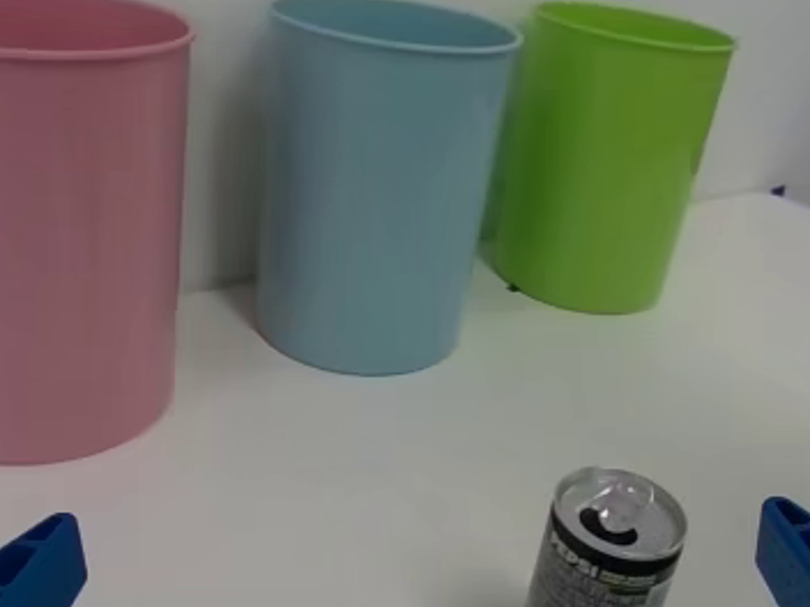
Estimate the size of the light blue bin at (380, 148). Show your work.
True span ≈ 26.5 cm
Opposite edges: (357, 373), (398, 3)
Span in pixels = √((398 - 357)² + (373 - 3)²) = 372 px
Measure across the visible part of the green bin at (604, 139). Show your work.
True span ≈ 26.5 cm
Opposite edges: (554, 304), (638, 12)
Span in pixels = √((638 - 554)² + (304 - 12)²) = 304 px
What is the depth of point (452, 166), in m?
0.560
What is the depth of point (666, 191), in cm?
70.6
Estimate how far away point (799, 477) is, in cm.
56.8
